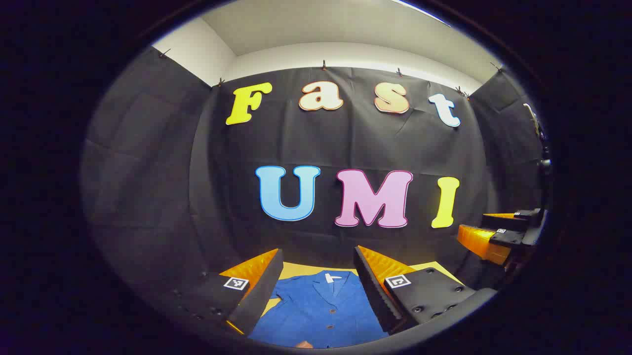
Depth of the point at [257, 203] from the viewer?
0.821 metres
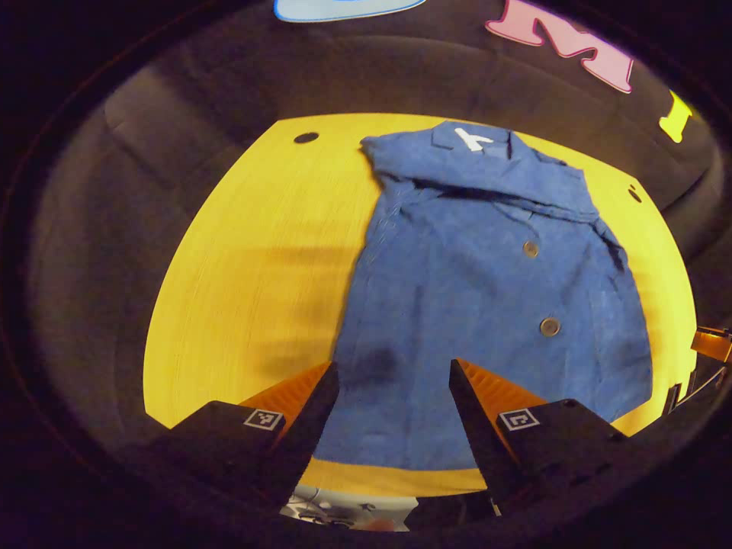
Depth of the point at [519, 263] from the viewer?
0.251 metres
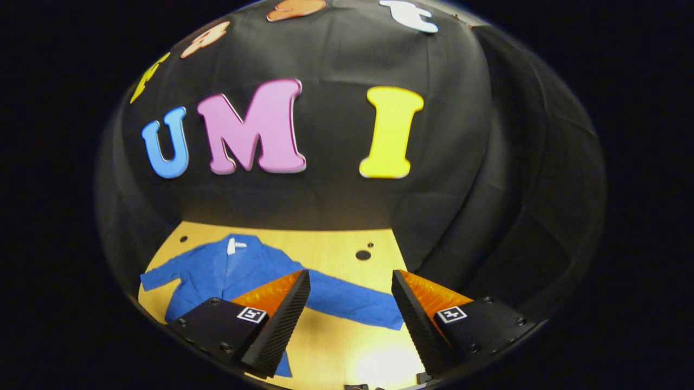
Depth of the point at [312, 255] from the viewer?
0.583 metres
